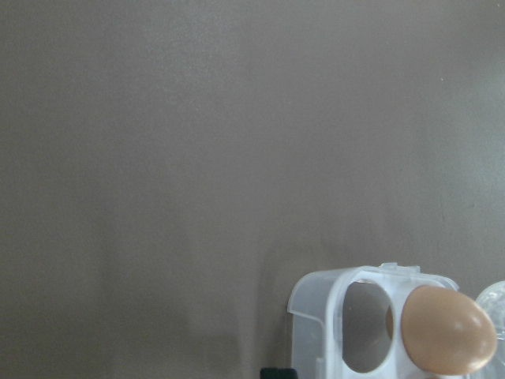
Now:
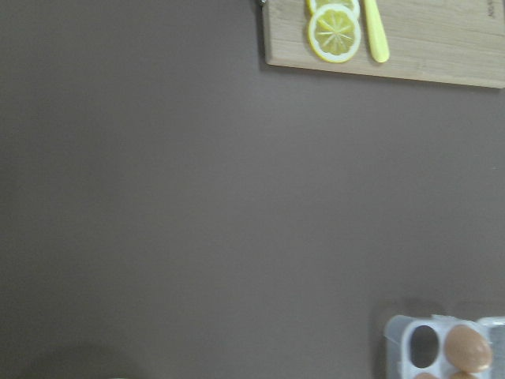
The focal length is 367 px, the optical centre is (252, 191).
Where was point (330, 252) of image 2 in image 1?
[184, 128]
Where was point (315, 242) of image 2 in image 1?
[151, 98]
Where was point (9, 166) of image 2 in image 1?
out of view
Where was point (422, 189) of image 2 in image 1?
[350, 73]
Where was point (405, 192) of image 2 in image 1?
[326, 67]
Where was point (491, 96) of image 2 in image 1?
out of view
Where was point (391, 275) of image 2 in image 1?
[302, 197]
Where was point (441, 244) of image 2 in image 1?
[378, 164]
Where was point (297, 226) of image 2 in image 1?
[112, 54]
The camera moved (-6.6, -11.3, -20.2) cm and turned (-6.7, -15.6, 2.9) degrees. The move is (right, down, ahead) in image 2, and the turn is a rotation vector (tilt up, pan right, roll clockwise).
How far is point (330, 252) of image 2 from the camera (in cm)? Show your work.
In image 1: (184, 128)
Lens distortion: small
Corrected for the turn = (184, 128) rotated by (6.7, 15.6, -2.9) degrees = (280, 85)
Parallax in y = 85 - 252 = -167 px
Pixels from centre = 85 - 191 = -106 px
Depth = (focal length × move down - pixels from centre × move ahead) / parallax = (367 × (-11.3) - (-106) × (-20.2)) / (-167) = (-4147.1 - 2141.2) / (-167) = -6288.3 / (-167) = 37.7 cm
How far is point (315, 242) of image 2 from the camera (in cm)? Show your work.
In image 1: (151, 98)
Lens distortion: small
Corrected for the turn = (151, 98) rotated by (6.7, 15.6, -2.9) degrees = (246, 58)
Parallax in y = 58 - 242 = -184 px
Pixels from centre = 58 - 191 = -133 px
Depth = (focal length × move down - pixels from centre × move ahead) / parallax = (367 × (-11.3) - (-133) × (-20.2)) / (-184) = (-4147.1 - 2686.6) / (-184) = -6833.7 / (-184) = 37.1 cm
